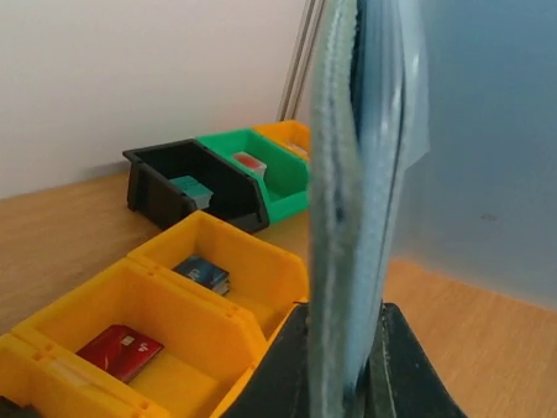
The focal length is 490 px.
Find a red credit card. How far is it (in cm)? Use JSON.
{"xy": [124, 349], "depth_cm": 44.8}
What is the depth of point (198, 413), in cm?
42.7
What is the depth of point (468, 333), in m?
0.633
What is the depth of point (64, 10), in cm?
56.9
